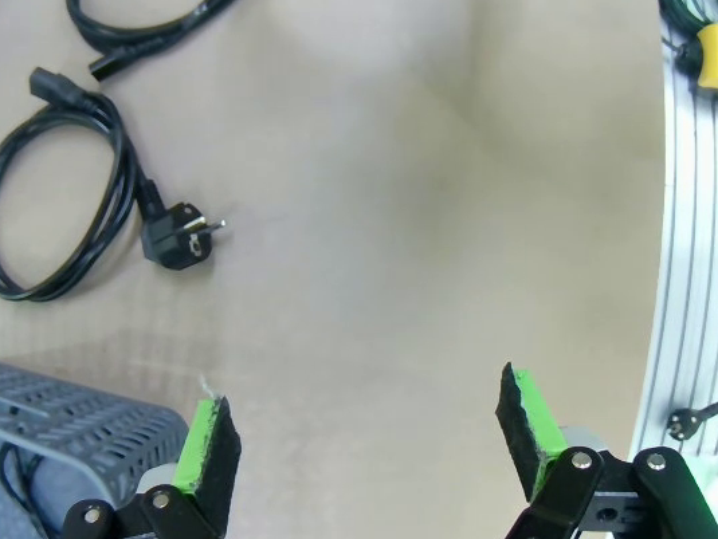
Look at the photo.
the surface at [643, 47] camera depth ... 29.5 centimetres
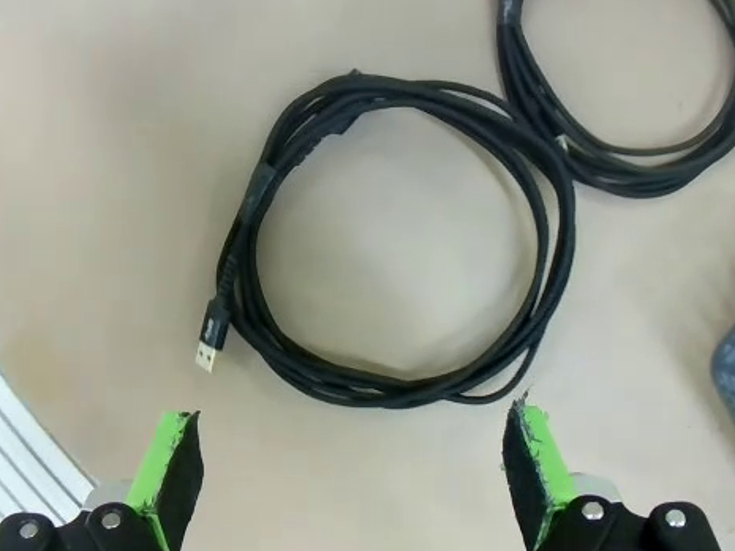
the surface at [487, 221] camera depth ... 28.3 centimetres
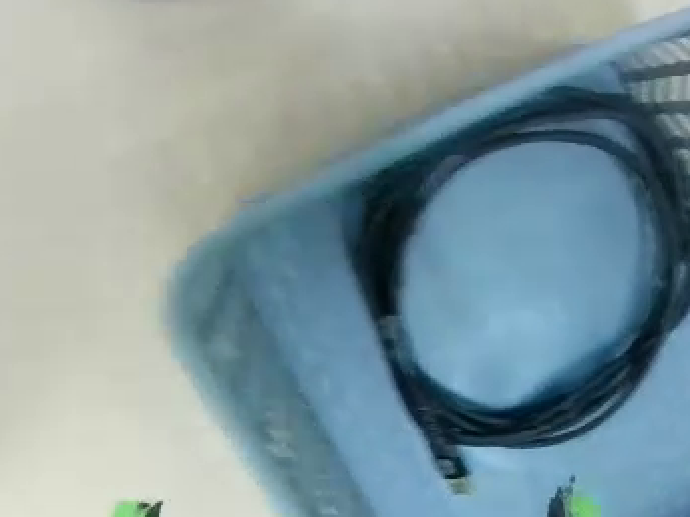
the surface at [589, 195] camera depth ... 32.4 centimetres
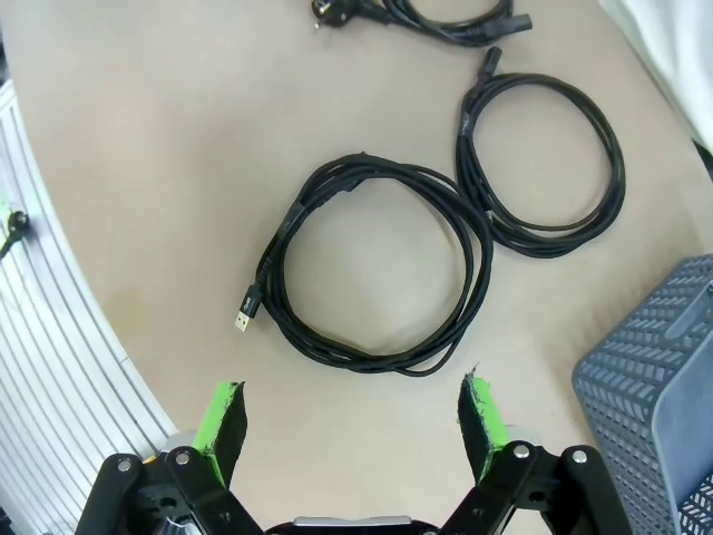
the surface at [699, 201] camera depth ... 31.7 centimetres
